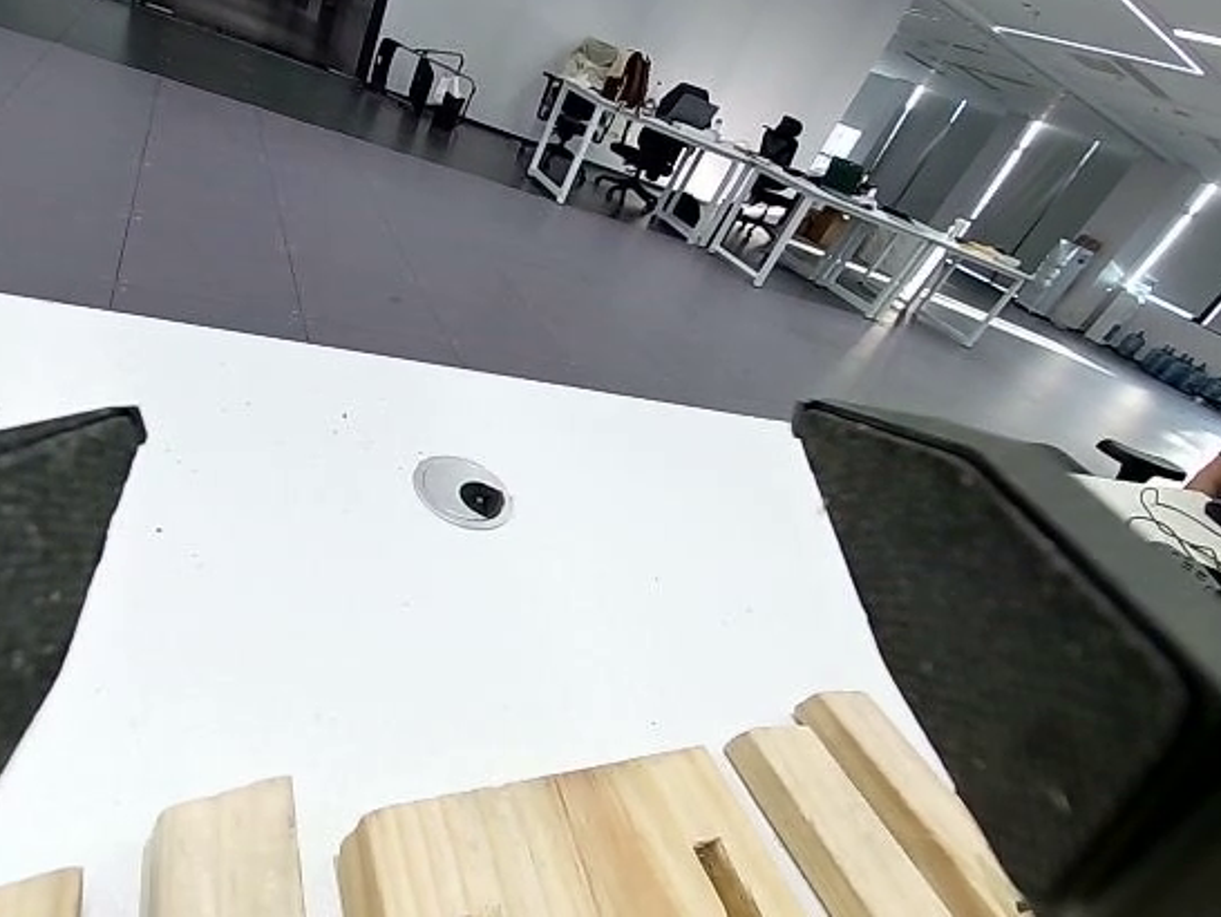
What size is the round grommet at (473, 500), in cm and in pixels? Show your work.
True size ≈ 6.1 cm
Opposite edges: (419, 464), (506, 522)
Size in the image = sqrt((506 - 419)^2 + (522 - 464)^2) = 105 px
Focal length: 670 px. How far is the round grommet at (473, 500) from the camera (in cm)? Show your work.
Distance from the camera = focal length * true size / size in the image = 670 * 6.1 / 105 = 38.9 cm
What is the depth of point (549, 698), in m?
0.288
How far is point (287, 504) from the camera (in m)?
0.325
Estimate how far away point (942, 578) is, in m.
0.067
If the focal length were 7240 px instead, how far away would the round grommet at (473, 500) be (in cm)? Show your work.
Distance from the camera = focal length * true size / size in the image = 7240 * 6.1 / 105 = 420.6 cm
